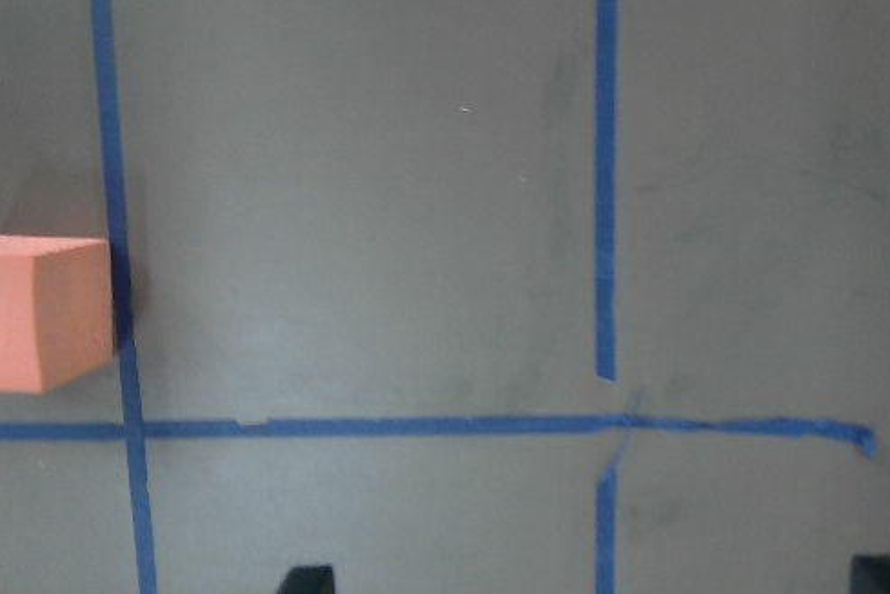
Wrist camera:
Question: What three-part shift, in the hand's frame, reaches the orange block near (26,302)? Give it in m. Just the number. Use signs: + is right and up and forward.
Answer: [-0.232, 0.025, 0.209]

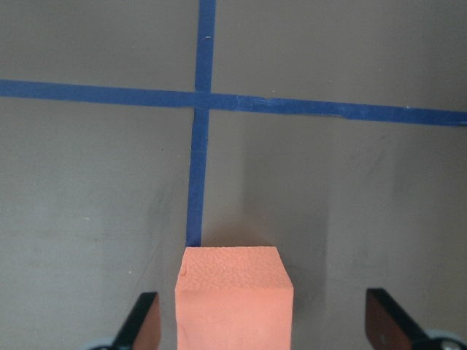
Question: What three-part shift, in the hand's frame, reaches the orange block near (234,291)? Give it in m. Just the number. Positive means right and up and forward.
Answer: [-0.012, 0.000, 0.006]

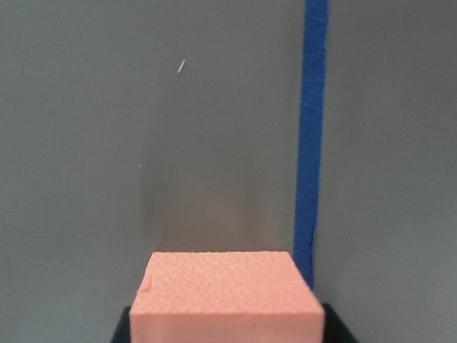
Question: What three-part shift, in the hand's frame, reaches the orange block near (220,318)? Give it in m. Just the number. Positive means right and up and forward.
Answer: [-0.005, 0.022, -0.043]

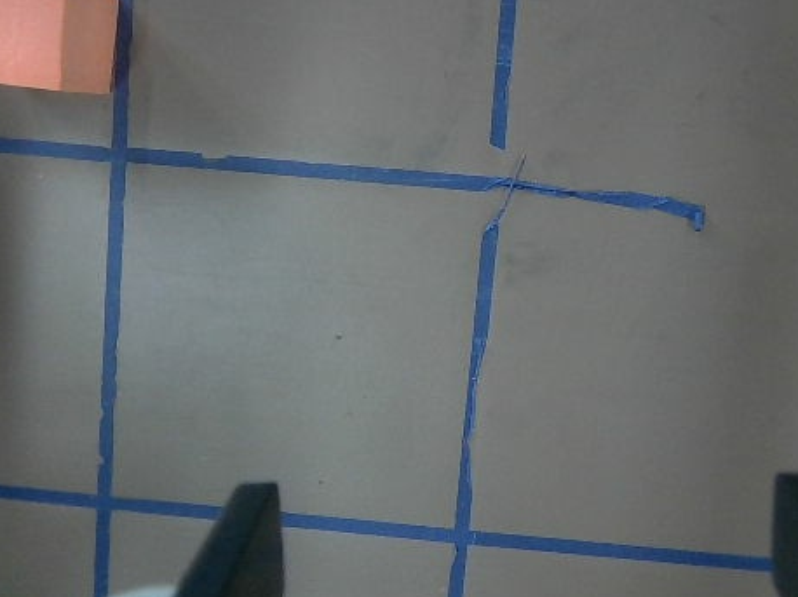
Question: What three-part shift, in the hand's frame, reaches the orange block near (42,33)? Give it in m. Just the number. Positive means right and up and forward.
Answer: [-0.253, 0.124, 0.310]

